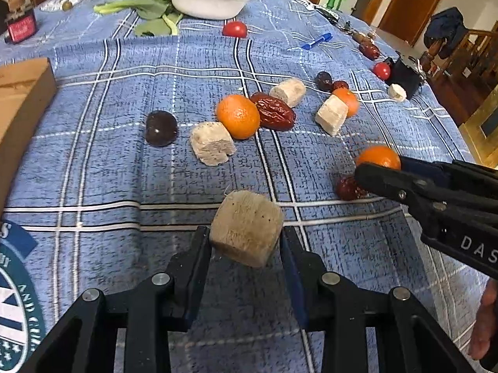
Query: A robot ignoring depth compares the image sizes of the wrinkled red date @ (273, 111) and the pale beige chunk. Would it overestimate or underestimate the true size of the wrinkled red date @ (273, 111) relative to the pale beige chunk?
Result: underestimate
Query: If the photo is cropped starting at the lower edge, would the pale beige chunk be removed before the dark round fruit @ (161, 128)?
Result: yes
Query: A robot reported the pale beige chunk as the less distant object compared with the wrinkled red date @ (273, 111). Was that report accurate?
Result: yes
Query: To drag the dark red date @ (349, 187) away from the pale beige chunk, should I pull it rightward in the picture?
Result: yes
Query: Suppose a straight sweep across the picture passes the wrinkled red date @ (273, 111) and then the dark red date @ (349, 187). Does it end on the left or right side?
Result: right
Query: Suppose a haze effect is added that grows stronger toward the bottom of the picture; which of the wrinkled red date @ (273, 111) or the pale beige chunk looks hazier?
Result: the pale beige chunk
